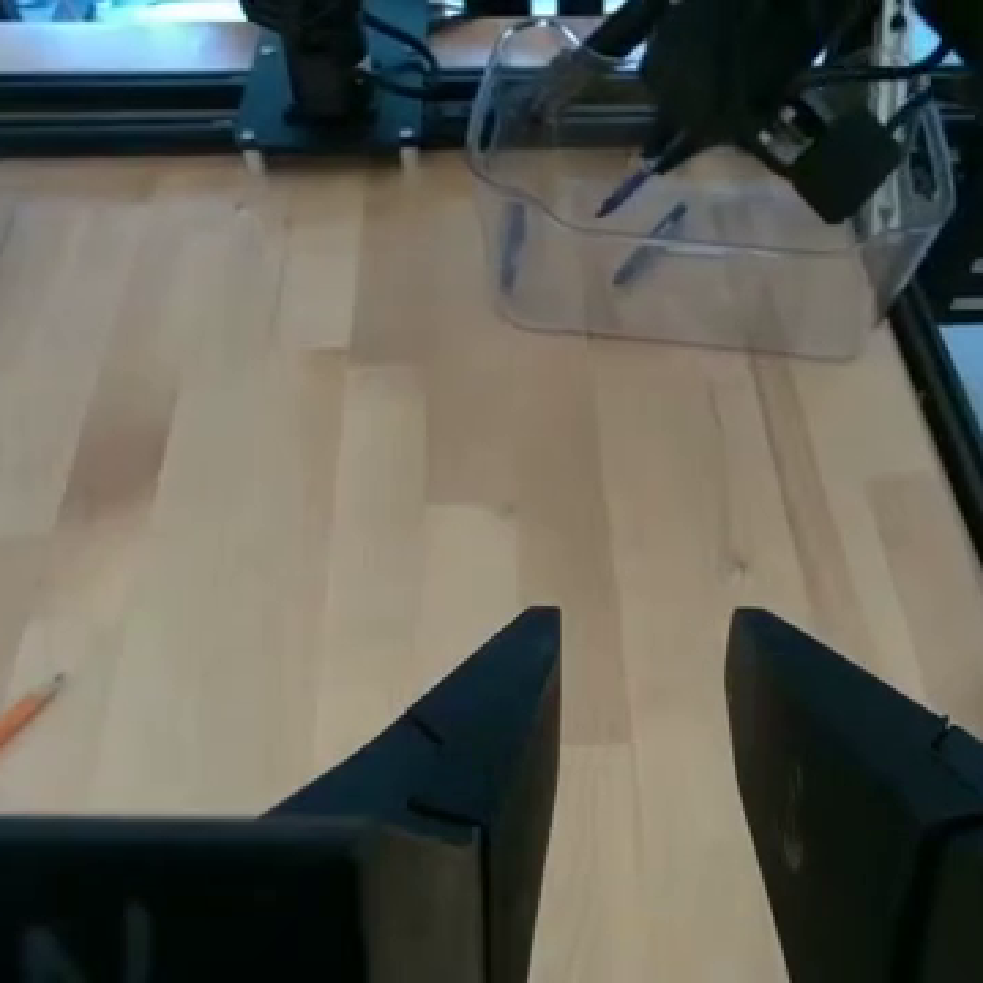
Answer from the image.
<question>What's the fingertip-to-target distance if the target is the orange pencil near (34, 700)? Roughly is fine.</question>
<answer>393 mm</answer>
